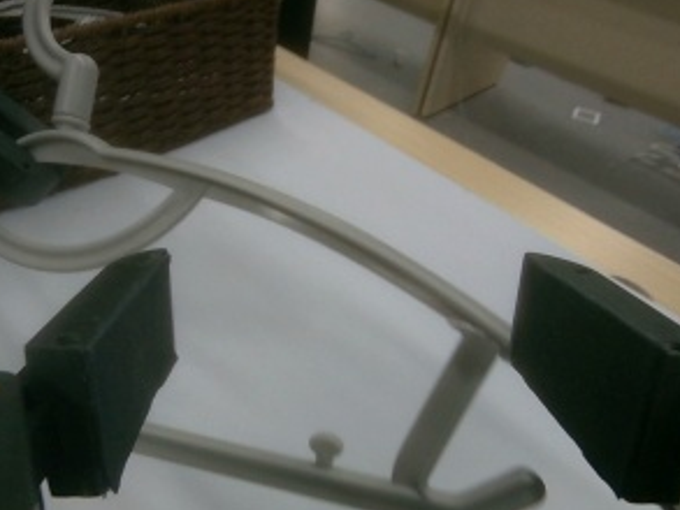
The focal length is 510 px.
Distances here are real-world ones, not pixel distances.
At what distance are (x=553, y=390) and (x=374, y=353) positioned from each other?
0.763ft

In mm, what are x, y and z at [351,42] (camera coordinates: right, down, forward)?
(52, -1008, 2383)

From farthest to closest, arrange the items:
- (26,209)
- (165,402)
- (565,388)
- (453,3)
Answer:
(453,3) > (26,209) > (165,402) > (565,388)

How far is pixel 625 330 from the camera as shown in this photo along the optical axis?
7.8 cm

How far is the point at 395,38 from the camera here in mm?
2369

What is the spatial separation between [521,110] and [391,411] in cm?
207.8

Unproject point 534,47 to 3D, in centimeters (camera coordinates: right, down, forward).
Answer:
(58.5, -62.9, 156.2)

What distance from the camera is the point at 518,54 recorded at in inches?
63.14

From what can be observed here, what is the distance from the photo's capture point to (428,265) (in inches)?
15.26

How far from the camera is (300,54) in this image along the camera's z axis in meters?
1.536

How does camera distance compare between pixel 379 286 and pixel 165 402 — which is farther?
pixel 379 286

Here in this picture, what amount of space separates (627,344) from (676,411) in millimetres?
10

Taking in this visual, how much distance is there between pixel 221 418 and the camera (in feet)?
0.899

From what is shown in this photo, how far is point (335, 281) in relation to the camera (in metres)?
0.361

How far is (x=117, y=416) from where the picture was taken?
0.233ft

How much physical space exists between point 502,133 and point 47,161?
1965 mm

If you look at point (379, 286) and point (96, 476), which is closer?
point (96, 476)

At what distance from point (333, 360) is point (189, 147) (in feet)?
0.821

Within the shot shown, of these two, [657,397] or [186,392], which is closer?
[657,397]

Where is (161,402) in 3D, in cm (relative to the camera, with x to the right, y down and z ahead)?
(-10.0, 8.2, 27.5)

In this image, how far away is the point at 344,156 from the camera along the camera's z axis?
0.476 metres

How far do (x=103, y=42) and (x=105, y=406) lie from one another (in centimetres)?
35.1

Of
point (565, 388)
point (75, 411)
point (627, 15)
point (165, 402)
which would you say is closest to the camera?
point (75, 411)
